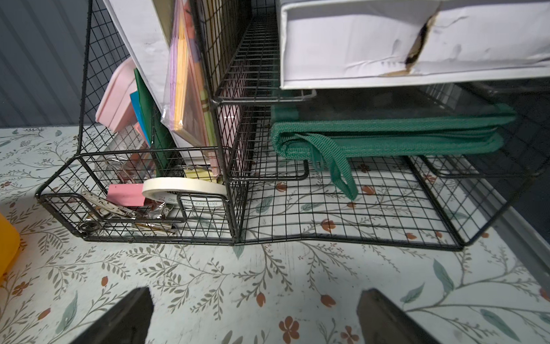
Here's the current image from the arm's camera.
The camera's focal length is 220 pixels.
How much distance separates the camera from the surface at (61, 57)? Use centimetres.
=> roughly 38.5 centimetres
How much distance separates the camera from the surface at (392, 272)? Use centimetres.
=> roughly 21.0 centimetres
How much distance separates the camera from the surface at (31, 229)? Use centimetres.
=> roughly 25.0 centimetres
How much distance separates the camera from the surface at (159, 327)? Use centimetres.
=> roughly 17.9 centimetres
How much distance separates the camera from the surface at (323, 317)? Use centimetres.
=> roughly 18.5 centimetres
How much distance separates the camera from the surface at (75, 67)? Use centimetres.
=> roughly 39.7 centimetres
